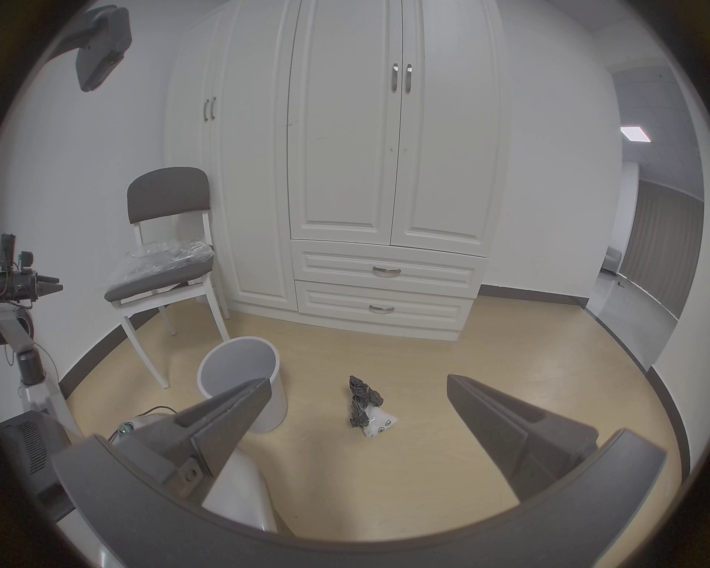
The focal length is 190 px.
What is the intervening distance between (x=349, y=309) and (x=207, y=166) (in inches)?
36.78

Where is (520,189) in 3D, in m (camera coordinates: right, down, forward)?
(1.096, -0.630, 0.935)

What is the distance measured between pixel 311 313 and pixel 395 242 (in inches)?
20.07

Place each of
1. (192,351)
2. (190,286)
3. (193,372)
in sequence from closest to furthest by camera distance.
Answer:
(190,286) → (193,372) → (192,351)

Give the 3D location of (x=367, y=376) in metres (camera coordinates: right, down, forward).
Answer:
(0.049, 0.355, 0.700)

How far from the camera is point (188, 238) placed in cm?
82.6

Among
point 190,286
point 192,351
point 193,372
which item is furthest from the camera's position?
point 192,351

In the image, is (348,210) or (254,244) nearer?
(348,210)

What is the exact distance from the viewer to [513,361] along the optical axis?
2.415 feet

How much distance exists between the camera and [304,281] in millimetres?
832

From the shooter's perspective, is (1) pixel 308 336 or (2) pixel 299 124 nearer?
(2) pixel 299 124

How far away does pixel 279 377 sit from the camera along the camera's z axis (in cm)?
44.5

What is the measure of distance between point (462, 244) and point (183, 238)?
138.3cm

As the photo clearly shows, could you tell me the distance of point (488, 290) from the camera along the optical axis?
4.185 feet

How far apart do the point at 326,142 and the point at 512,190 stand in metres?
1.200

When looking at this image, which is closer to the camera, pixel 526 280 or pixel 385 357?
pixel 385 357

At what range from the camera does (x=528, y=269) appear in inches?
45.43

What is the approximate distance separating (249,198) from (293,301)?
505mm

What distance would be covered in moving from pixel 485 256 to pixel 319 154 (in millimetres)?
725

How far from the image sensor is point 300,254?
0.772 metres

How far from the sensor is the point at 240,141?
1.914 feet

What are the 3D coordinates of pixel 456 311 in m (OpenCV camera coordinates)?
(0.448, 0.115, 0.783)

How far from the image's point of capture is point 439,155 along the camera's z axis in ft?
1.743
